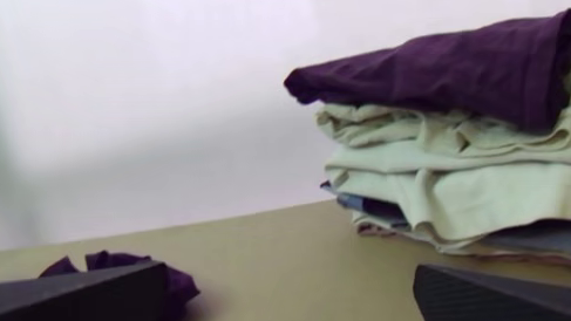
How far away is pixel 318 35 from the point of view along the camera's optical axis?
608 millimetres

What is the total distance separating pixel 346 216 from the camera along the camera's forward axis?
1.640 feet

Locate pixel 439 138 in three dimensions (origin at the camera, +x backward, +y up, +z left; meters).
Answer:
(-0.314, 0.018, -0.126)

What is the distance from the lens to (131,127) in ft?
2.341

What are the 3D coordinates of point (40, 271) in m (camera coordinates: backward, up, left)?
(-0.589, -0.189, 0.428)

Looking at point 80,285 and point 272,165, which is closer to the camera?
point 80,285

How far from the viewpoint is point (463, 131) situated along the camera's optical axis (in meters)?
0.280

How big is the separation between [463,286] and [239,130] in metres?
0.613

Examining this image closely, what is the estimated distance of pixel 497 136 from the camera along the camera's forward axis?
0.257 m

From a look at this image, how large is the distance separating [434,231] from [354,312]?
0.092 m

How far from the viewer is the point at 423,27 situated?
573 millimetres

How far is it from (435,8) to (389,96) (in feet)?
1.086

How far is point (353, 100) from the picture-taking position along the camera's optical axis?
0.375 meters

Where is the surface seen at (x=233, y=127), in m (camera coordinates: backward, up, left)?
(-0.677, 0.057, 0.087)

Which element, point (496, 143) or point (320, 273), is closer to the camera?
point (496, 143)

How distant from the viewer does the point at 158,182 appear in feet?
2.404

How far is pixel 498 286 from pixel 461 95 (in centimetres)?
22.0

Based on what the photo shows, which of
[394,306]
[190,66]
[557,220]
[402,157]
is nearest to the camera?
[557,220]

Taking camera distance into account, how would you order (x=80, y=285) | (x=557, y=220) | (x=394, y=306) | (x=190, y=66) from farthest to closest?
(x=190, y=66) > (x=394, y=306) > (x=557, y=220) > (x=80, y=285)

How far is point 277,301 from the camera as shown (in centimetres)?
35.5

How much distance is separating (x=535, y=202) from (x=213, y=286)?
323mm

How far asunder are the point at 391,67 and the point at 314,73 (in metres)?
0.090

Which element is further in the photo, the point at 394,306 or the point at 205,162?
the point at 205,162
